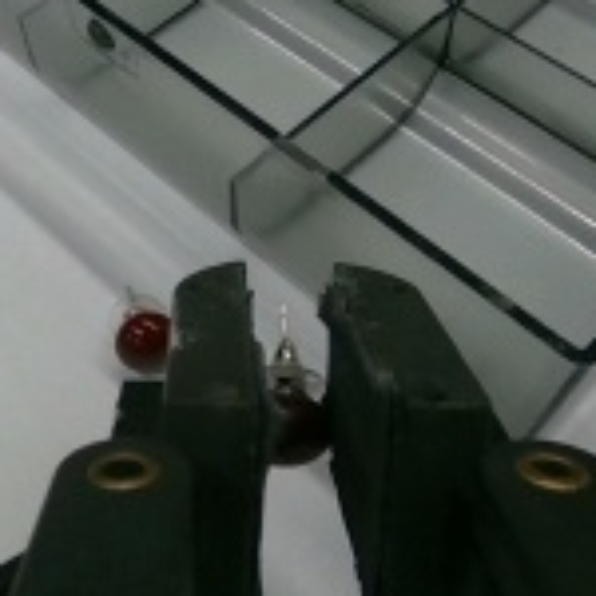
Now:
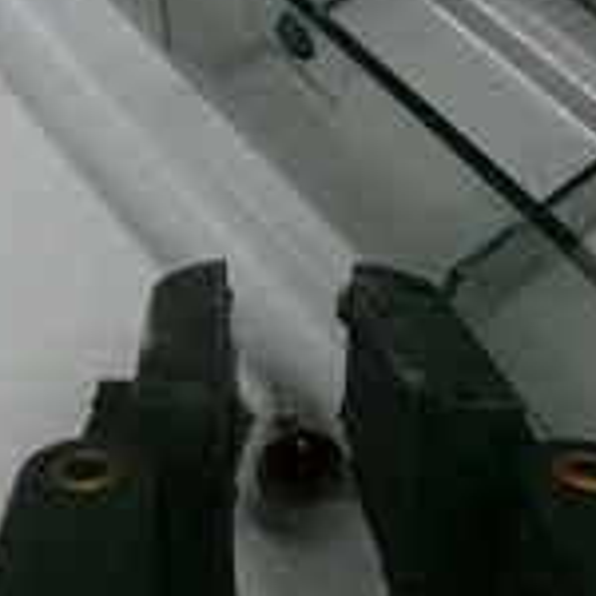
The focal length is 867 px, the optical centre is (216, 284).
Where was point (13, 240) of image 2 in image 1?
out of view
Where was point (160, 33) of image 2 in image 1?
[27, 57]
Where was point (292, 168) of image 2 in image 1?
[135, 143]
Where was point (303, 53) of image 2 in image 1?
[107, 46]
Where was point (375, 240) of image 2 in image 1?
[194, 182]
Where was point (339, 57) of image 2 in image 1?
[133, 45]
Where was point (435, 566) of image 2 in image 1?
on the gripper
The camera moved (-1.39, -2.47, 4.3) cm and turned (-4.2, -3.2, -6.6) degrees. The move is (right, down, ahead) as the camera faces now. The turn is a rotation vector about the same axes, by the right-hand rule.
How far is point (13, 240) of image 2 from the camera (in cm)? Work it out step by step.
In image 1: out of view, so can't triangulate
Depth: about 13.4 cm
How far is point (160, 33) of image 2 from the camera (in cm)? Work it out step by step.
In image 1: (27, 57)
Lens distortion: small
Corrected for the turn = (27, 57) rotated by (4.2, 3.2, 6.6) degrees = (105, -28)
Shift in y = -28 - 33 = -61 px
Pixels from centre = -28 - 284 = -312 px
Depth = (focal length * move down - pixels from centre * move ahead) / shift = (867 * (-2.47) - (-312) * 4.3) / (-61) = (-2141.49 - (-1341.6)) / (-61) = -799.89 / (-61) = 13.1 cm
